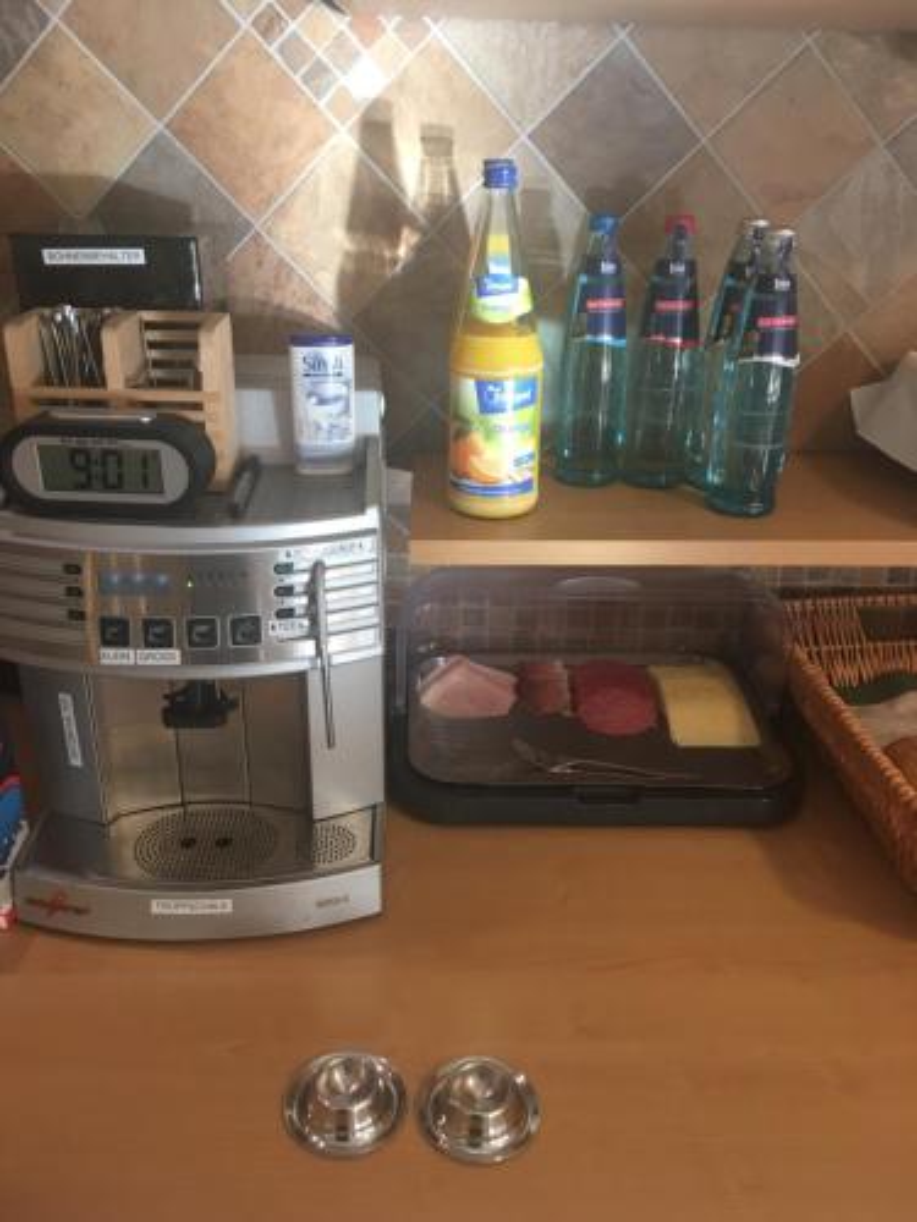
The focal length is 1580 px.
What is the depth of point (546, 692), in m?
1.66
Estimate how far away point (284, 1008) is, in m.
1.33
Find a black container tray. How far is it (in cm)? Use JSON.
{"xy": [580, 797], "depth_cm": 153.6}
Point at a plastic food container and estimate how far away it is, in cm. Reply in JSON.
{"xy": [590, 700], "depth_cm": 164.4}
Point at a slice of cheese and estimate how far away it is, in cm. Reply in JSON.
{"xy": [705, 707], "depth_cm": 162.7}
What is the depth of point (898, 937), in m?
1.42
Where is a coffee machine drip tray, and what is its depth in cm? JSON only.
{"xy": [201, 871], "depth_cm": 139.0}
